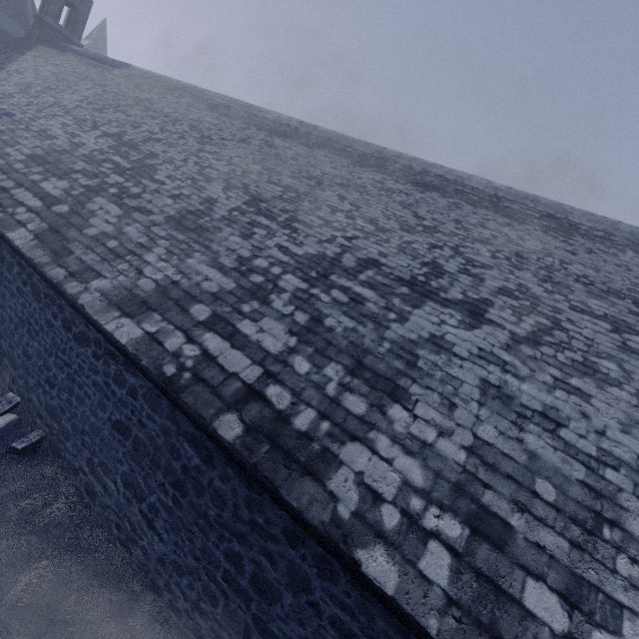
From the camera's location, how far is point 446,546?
3.03 meters

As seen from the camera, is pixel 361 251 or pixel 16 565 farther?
pixel 361 251

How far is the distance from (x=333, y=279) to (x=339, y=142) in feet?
22.6

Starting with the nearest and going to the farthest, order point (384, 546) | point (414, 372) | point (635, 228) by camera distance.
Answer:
1. point (384, 546)
2. point (414, 372)
3. point (635, 228)

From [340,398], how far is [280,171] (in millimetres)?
7106

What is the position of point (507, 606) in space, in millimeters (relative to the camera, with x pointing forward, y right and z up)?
(2758, 1625, -2478)

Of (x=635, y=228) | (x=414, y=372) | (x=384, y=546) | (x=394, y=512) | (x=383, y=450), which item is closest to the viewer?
(x=384, y=546)

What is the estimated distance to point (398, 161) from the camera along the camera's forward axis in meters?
9.48

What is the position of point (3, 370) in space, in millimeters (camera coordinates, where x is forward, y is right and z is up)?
(6043, -5977, -973)

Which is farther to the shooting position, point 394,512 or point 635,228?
point 635,228

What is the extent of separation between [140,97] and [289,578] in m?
15.8

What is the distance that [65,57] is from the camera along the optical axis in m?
15.6

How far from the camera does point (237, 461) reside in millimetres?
3508

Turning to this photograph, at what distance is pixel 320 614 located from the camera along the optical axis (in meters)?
3.21

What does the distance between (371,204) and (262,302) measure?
14.1 ft

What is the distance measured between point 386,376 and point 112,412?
4006mm

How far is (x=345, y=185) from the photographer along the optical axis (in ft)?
27.8

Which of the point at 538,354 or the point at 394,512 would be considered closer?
the point at 394,512

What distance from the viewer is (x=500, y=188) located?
843 centimetres

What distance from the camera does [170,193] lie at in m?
7.40

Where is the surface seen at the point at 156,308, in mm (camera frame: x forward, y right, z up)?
(4875, -2491, 175)

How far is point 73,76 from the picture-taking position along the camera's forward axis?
44.0 feet

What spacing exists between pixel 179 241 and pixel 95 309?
2023 mm
